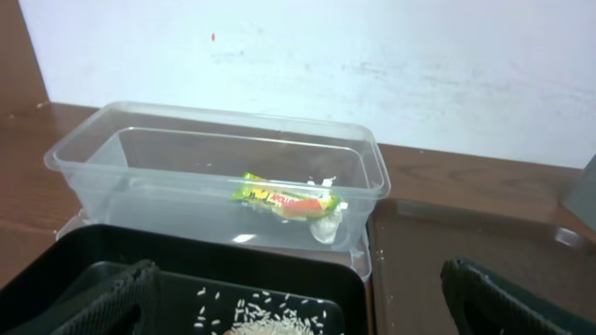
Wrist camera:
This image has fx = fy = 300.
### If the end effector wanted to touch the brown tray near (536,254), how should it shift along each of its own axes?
0.294 m to the right, 0.188 m down, 0.217 m forward

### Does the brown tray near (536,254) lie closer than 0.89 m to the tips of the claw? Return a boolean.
true

